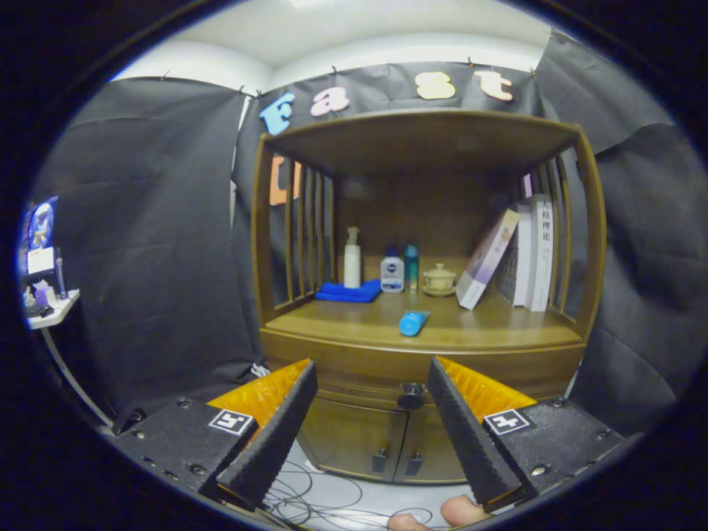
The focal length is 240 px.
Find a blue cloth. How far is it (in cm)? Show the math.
Position in the image: (331, 292)
Opposite edges: (315, 295), (380, 290)
Span in the image = √((380 − 315)² + (295 − 290)²) = 65 px
Real span ≈ 16.2 cm
Distance = focal length × real span ÷ span in the image = 240 × 16.2 ÷ 65 = 59.8 cm
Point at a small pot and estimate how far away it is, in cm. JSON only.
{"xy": [439, 277], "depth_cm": 55.6}
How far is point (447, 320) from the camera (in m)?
0.406
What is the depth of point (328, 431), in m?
0.375
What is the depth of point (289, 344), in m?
0.358
